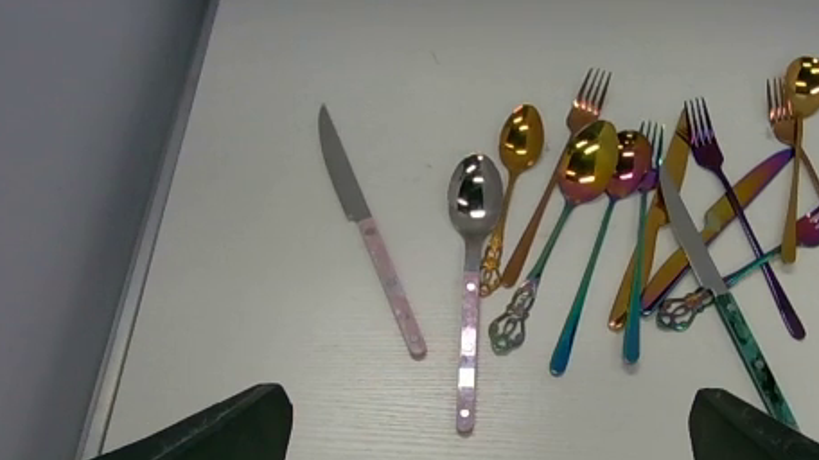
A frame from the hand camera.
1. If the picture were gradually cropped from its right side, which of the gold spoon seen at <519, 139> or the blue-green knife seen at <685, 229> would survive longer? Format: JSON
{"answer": "the gold spoon"}
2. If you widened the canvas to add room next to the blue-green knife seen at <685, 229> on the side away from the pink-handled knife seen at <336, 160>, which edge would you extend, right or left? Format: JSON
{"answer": "right"}
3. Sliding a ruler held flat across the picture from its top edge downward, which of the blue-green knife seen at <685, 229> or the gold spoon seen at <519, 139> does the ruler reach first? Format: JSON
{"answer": "the gold spoon"}
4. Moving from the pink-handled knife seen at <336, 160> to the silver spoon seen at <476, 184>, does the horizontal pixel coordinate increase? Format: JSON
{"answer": "yes"}
